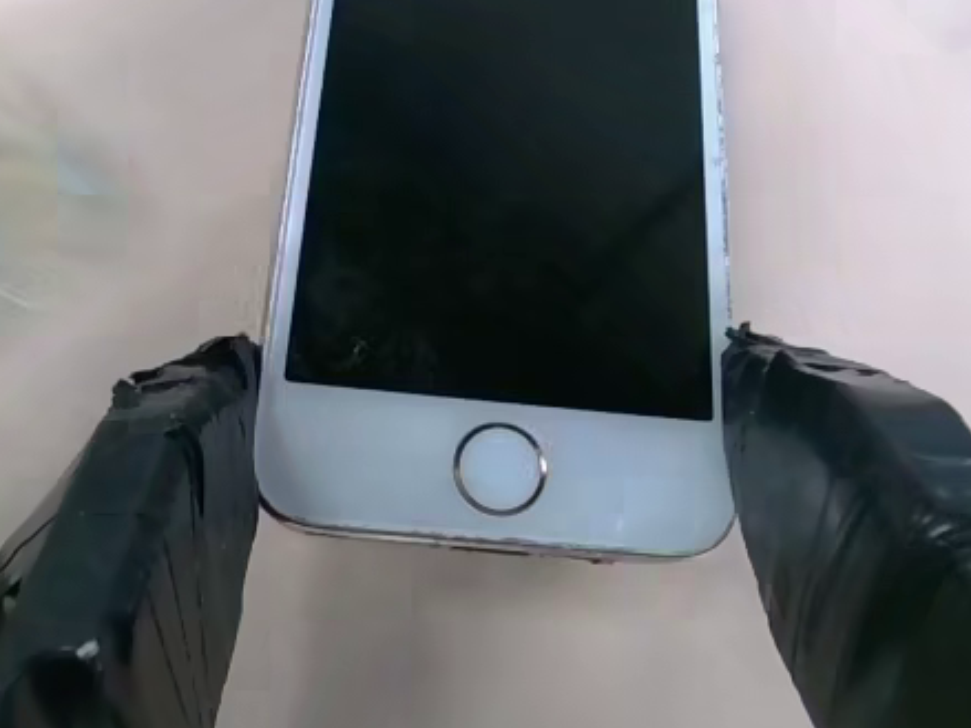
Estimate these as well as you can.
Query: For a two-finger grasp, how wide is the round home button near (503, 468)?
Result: That'd be about 1.0 cm.
